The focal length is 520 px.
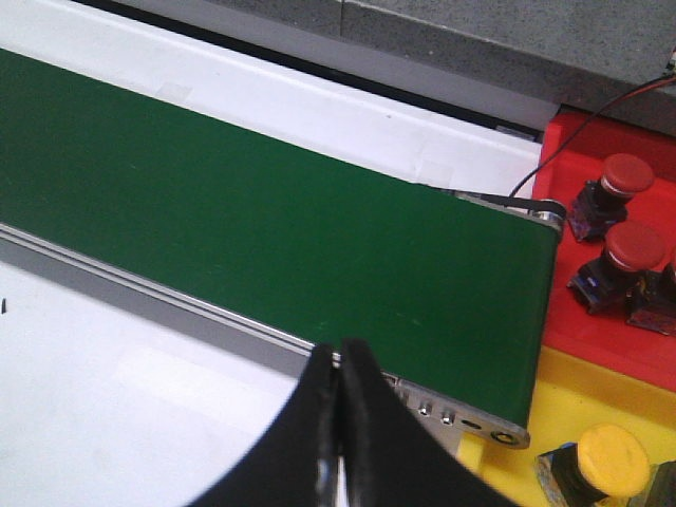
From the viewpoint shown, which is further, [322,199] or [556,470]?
[322,199]

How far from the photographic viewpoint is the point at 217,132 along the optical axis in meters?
0.41

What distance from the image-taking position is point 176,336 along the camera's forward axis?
15.12 inches

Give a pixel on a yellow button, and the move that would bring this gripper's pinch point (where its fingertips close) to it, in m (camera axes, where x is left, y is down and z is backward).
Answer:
(615,459), offset (-0.146, 0.084, -0.162)

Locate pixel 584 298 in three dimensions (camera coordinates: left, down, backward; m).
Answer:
(-0.194, 0.044, -0.406)

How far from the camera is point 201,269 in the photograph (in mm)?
337

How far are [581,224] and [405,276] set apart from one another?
0.20 metres

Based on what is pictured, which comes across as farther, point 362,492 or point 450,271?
point 450,271

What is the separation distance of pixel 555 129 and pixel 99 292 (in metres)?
0.42

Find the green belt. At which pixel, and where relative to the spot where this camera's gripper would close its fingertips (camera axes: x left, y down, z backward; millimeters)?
(265, 211), offset (52, -53, -251)

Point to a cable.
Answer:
(592, 117)

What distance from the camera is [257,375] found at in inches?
14.64

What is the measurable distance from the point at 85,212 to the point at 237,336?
136 mm

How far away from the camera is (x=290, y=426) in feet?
0.26

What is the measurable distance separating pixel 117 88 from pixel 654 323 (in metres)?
0.46

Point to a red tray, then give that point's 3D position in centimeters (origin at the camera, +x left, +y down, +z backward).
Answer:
(576, 329), at (-18.6, 6.7, -40.3)

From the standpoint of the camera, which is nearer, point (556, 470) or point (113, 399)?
point (556, 470)

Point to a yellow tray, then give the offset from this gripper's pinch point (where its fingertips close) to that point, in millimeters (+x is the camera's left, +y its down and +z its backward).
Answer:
(570, 406), offset (-163, 84, -253)

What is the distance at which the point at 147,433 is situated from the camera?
1.132 ft

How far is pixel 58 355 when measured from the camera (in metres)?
0.37

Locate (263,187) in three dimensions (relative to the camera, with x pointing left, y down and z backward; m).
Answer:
(0.052, -0.039, -0.379)

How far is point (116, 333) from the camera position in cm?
38.3
